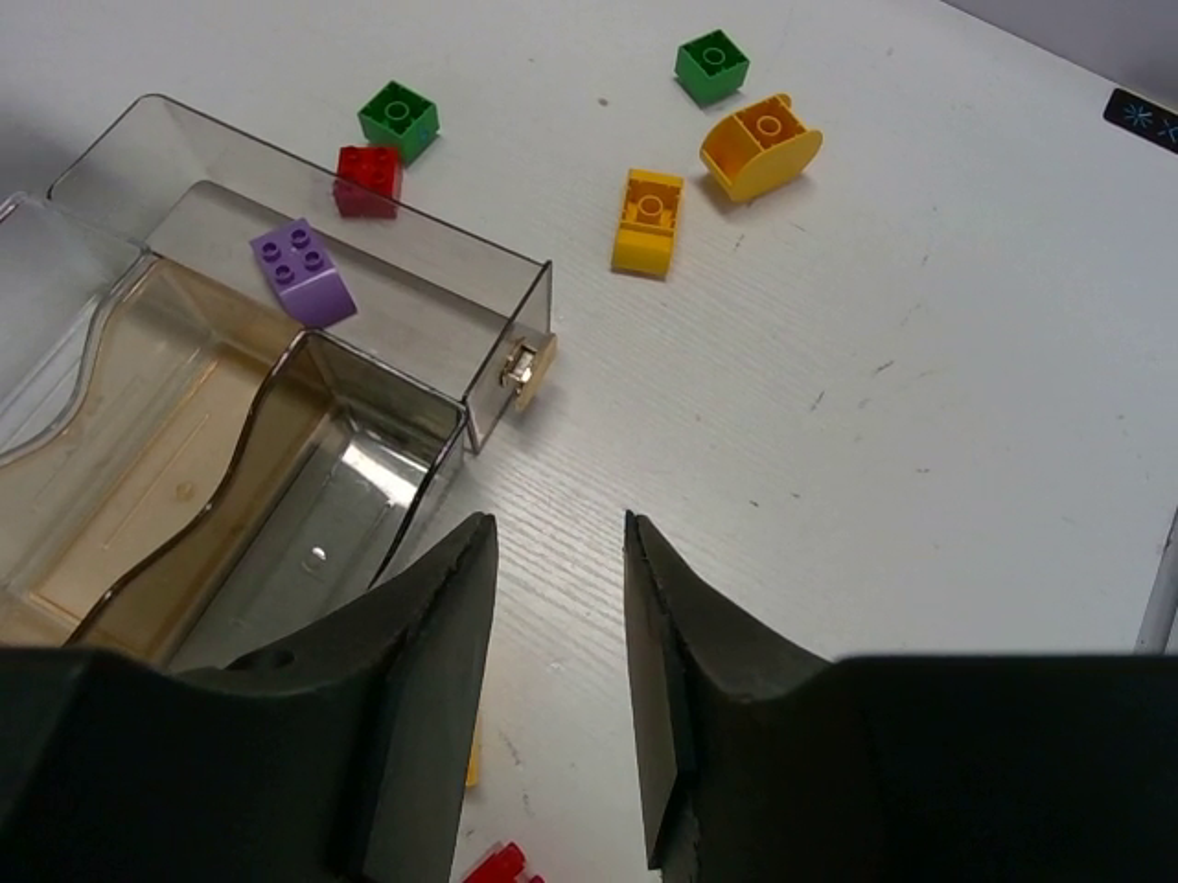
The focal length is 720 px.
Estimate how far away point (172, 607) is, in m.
0.31
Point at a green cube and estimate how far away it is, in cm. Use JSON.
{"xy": [709, 65], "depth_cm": 43.6}
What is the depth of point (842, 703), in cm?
3.4
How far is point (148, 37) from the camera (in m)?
0.44
